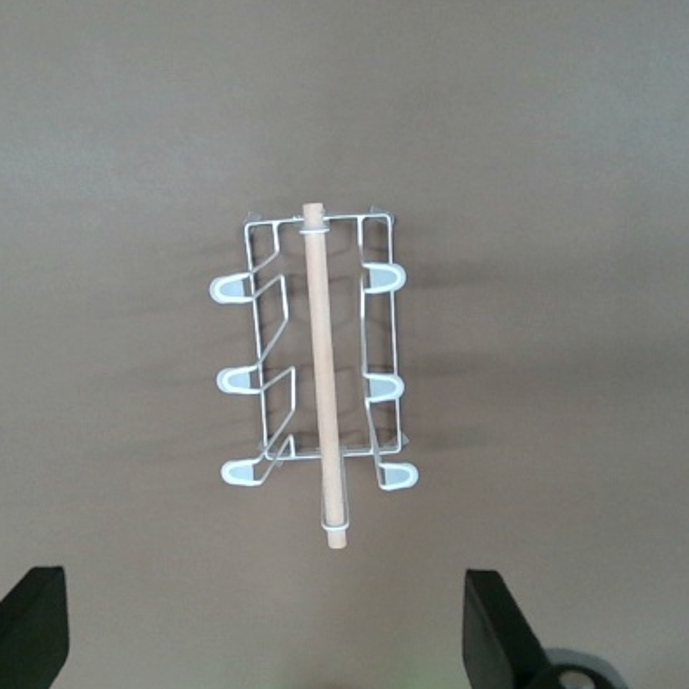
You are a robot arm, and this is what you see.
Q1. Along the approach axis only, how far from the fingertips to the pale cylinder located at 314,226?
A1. About 29.4 cm

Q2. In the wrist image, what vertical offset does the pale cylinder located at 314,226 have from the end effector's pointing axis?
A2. 12.3 cm up

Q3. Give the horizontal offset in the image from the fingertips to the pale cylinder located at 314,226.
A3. 1.5 cm right

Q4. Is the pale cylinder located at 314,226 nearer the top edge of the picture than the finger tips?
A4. Yes

